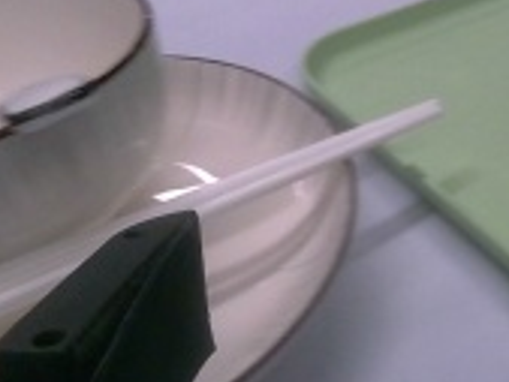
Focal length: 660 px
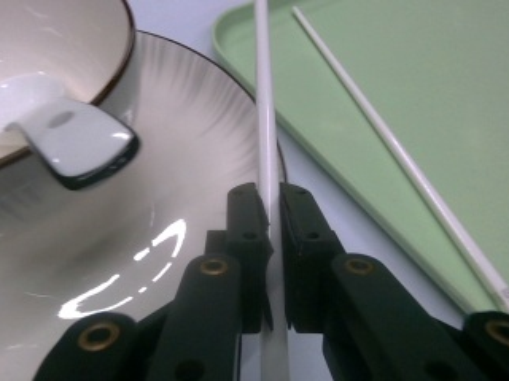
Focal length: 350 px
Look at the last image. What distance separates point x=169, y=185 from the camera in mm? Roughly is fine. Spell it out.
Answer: one hundred sixty millimetres
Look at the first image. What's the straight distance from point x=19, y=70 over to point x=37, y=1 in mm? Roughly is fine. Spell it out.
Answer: twenty-five millimetres
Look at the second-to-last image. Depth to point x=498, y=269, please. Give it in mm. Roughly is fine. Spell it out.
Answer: two hundred two millimetres
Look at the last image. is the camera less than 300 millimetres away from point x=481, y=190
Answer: yes
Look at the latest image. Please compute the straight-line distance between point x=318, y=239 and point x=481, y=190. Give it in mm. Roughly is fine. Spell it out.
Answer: one hundred sixty-two millimetres
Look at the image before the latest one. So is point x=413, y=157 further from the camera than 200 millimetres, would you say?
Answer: yes
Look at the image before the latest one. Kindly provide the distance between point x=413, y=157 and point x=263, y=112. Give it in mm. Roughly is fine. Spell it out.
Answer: fifty-nine millimetres
